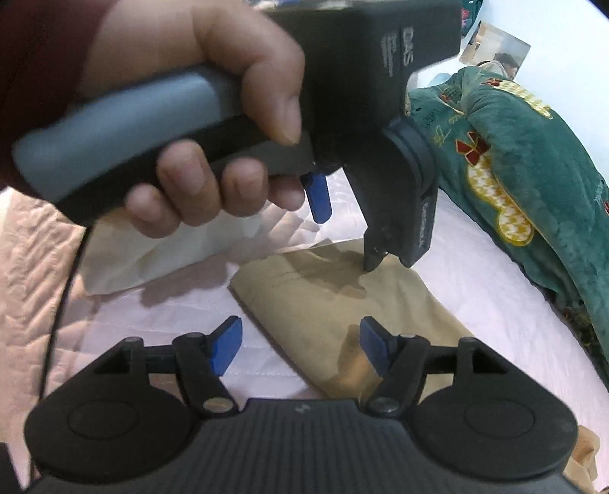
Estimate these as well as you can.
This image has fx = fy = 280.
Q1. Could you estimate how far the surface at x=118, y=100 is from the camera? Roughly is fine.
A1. 6 centimetres

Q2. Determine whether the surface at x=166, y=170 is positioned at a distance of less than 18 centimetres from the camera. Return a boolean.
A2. True

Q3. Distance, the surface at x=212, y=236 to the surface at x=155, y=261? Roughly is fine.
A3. 5 centimetres

